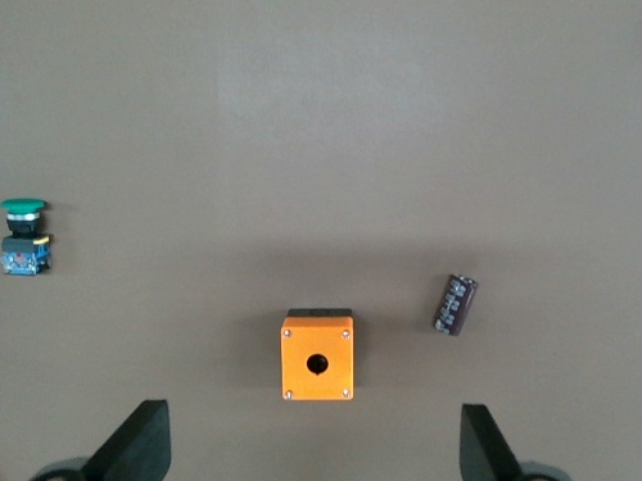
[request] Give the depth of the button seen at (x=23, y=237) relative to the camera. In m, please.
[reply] approximately 0.54 m
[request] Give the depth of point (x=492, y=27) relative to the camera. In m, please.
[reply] approximately 0.49 m
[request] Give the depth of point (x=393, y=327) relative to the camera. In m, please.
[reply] approximately 0.56 m
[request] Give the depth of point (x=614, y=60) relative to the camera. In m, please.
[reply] approximately 0.49 m
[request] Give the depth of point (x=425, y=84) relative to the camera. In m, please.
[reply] approximately 0.51 m
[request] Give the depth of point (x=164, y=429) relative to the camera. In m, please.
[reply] approximately 0.15 m
